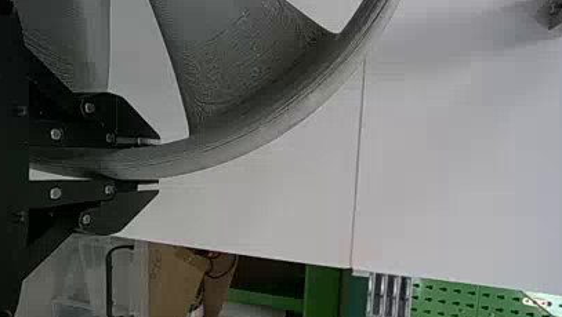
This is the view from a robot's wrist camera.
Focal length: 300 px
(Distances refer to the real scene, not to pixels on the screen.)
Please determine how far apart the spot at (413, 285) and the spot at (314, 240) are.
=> roughly 92.8 cm
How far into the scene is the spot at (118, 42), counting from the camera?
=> roughly 40.4 cm
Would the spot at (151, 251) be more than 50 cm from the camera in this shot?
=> yep
